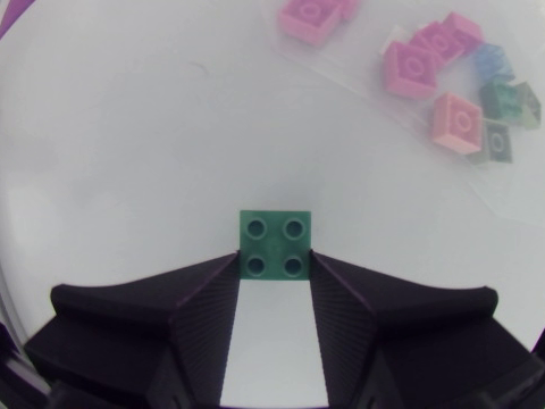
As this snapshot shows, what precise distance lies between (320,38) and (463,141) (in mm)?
119

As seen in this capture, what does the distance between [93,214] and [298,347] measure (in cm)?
17.2

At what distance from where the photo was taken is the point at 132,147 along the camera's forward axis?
0.16 meters

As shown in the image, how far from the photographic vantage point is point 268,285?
0.15 meters

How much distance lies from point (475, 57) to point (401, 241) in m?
0.18

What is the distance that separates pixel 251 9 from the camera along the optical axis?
156 mm

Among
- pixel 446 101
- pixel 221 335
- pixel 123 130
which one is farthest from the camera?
pixel 123 130

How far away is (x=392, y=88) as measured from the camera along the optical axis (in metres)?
0.15

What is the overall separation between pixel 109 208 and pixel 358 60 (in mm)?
204

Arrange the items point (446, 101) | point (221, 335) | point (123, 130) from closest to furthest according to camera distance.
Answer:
point (221, 335), point (446, 101), point (123, 130)

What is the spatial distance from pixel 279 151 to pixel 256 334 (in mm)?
118

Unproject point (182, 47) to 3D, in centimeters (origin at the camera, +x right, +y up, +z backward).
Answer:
(-6.8, 11.5, -15.7)

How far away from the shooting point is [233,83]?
0.511 feet

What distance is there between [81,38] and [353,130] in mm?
268

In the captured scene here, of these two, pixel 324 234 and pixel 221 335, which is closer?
pixel 221 335

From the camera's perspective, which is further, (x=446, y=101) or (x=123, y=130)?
(x=123, y=130)

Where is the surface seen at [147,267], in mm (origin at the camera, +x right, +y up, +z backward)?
(-84, -43, -156)

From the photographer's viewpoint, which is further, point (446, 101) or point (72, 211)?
point (72, 211)

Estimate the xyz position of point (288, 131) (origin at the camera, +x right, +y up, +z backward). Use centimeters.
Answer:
(1.0, 4.5, -15.4)

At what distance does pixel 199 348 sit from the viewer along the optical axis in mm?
58

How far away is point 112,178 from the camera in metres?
0.16

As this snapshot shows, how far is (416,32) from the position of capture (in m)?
0.15

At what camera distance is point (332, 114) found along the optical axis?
15.3 cm
